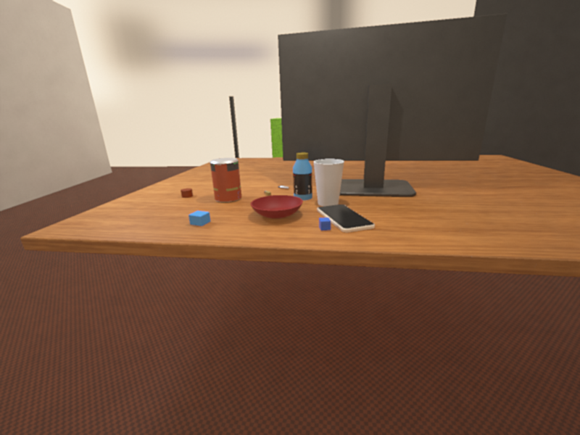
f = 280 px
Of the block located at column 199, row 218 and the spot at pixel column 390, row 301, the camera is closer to the block located at column 199, row 218.
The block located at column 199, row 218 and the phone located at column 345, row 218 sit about 30.7 centimeters from each other.
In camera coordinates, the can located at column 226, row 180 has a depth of 73.6 centimeters.
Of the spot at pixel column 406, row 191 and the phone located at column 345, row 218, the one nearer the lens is the phone located at column 345, row 218.
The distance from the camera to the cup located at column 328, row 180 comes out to 67.4 centimeters.
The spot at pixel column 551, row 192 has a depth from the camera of 75.0 centimeters.
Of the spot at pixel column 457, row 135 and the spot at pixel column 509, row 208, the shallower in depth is the spot at pixel column 509, row 208.
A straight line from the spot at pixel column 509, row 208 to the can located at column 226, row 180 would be 67.3 centimeters long.
